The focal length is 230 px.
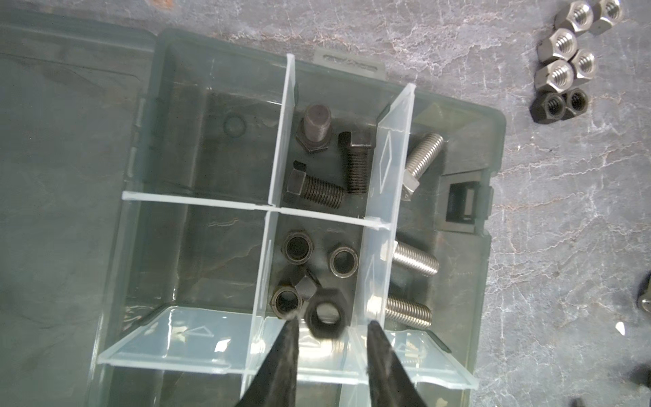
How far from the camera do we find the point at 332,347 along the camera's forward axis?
0.444ft

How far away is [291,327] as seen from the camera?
0.280 feet

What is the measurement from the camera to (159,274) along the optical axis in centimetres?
14.2

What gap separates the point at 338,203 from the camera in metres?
0.157

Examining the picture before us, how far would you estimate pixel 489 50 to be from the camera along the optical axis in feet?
0.628

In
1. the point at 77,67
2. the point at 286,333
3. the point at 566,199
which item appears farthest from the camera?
the point at 566,199

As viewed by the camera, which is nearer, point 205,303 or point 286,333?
point 286,333

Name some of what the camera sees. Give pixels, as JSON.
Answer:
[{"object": "blurred black nut", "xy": [328, 319]}]

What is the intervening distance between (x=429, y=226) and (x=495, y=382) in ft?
0.442

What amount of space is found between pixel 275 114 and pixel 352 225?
95 millimetres

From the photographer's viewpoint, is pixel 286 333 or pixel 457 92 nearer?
pixel 286 333

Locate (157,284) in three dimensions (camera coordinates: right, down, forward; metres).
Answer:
(-0.109, 0.048, 0.141)

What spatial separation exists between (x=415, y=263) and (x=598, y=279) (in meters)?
0.184

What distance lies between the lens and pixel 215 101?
0.518ft

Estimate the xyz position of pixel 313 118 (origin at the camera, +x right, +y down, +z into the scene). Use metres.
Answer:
(-0.011, -0.043, 0.127)

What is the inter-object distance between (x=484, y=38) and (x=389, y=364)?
239 millimetres

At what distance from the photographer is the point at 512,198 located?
192 mm

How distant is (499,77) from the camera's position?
19.3 cm
